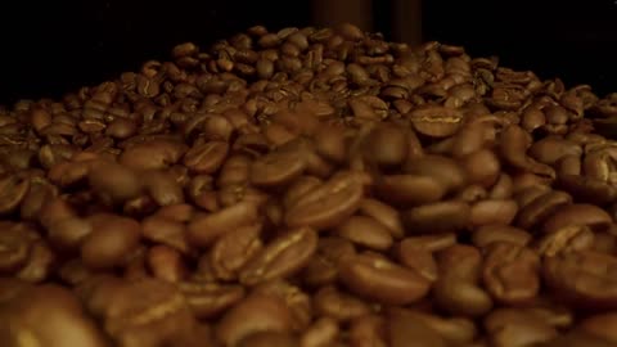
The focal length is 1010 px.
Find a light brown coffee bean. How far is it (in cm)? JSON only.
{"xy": [382, 280], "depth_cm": 12.2}
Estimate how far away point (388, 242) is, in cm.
13.3
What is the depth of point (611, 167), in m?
0.16
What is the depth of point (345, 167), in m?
0.14
